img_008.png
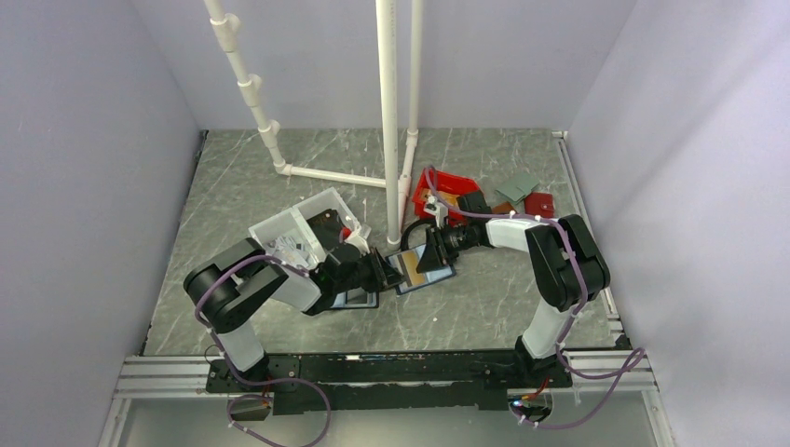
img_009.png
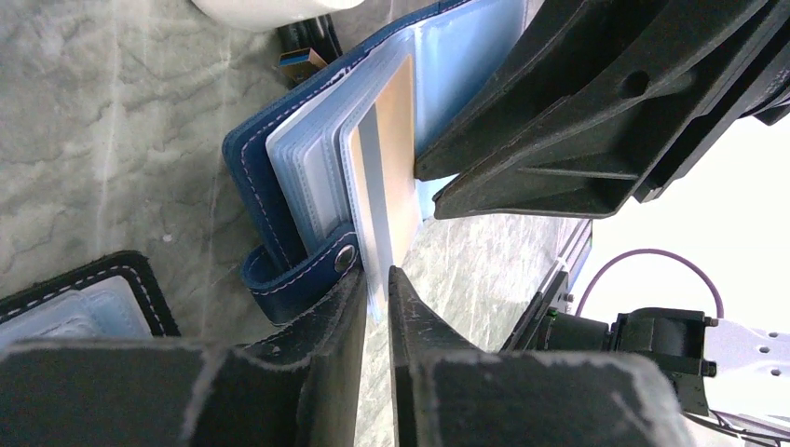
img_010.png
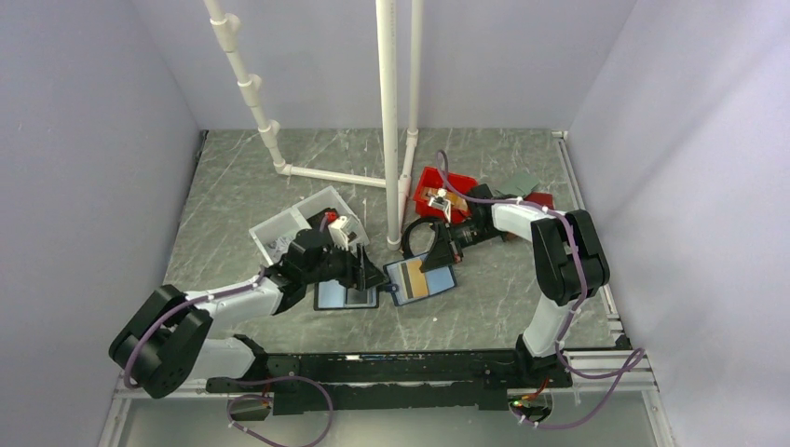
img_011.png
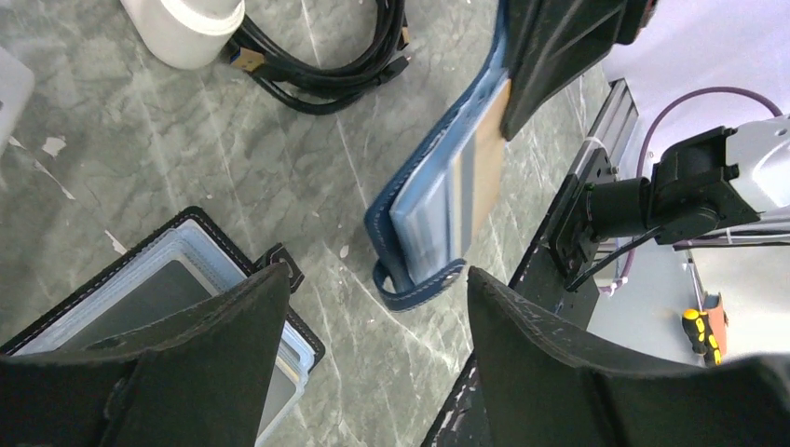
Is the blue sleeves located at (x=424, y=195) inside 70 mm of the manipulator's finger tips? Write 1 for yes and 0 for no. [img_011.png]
1
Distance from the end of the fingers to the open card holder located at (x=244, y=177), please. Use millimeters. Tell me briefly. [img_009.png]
65 mm from the fingertips.
